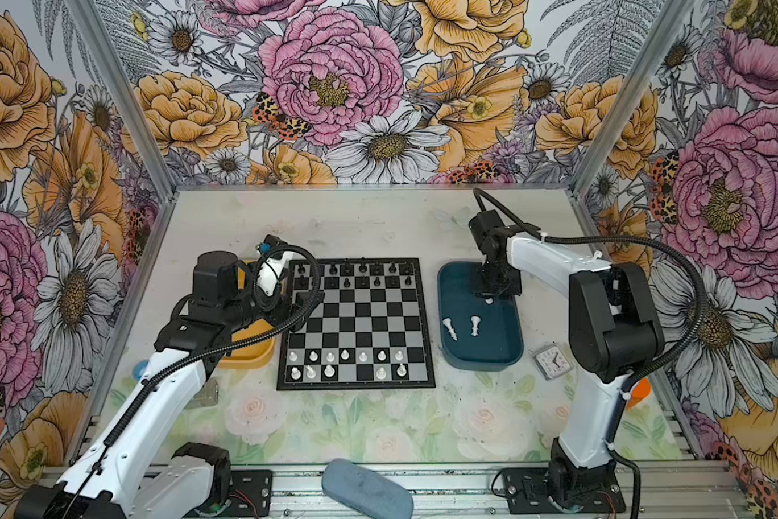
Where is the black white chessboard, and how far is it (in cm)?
(367, 330), 93.7 cm
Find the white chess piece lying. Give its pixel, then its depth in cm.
(446, 320), 95.3 cm
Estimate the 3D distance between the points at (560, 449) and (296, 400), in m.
0.476
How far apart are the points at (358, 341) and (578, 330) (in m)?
0.476
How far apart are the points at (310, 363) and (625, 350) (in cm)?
56.8
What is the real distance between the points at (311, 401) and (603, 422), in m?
0.509
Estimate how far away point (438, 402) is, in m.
0.860
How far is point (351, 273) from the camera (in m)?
1.029
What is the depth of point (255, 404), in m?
0.855
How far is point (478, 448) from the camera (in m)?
0.808
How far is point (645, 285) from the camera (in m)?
0.542
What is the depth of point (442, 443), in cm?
81.3
